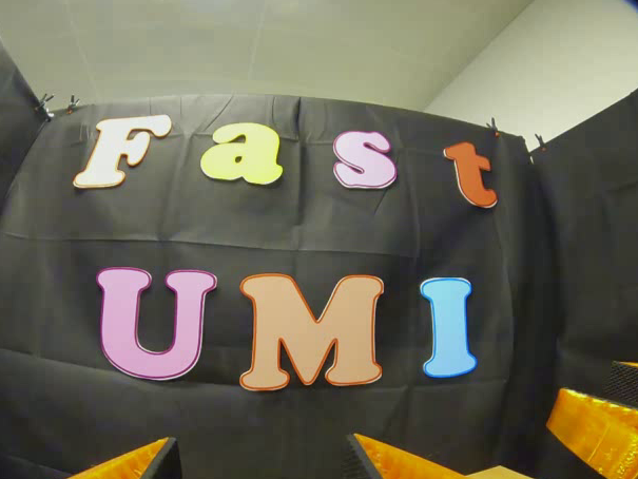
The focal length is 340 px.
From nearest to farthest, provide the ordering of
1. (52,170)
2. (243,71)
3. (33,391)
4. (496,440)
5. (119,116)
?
(33,391) → (496,440) → (52,170) → (119,116) → (243,71)

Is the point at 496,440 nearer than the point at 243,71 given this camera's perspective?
Yes

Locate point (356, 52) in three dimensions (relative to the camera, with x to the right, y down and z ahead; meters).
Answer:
(0.300, -1.387, 1.857)

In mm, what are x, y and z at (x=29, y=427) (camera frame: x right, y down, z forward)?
(-701, 513, 456)

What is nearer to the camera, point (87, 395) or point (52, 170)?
point (87, 395)

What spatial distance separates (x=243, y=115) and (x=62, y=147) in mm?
619

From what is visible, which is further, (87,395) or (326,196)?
(326,196)

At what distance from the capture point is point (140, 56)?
1716 millimetres

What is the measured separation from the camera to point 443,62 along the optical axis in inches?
73.11

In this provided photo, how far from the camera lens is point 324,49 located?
183.9cm

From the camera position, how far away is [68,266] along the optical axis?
679 mm

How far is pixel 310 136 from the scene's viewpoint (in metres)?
0.965

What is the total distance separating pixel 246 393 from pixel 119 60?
2.422 meters

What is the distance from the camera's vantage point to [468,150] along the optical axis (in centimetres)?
100.8

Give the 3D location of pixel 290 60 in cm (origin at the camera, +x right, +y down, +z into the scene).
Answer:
(-13.1, -136.3, 193.7)

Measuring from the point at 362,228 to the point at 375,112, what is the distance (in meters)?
0.501

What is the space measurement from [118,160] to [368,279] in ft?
2.636

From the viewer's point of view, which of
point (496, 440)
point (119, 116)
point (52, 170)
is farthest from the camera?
point (119, 116)

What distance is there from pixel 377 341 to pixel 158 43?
7.437 feet

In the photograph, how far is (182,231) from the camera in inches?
30.57

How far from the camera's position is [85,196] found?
77.3 cm

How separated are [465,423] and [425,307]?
36.5cm

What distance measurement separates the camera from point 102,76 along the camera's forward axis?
1.797 m
